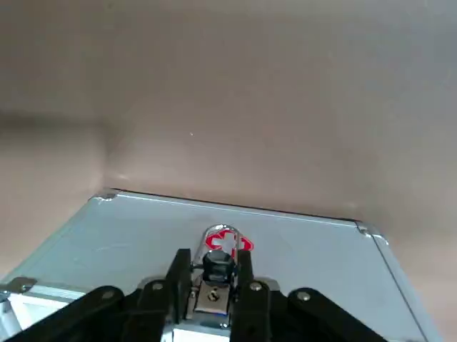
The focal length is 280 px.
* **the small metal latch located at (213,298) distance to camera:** 0.13 m
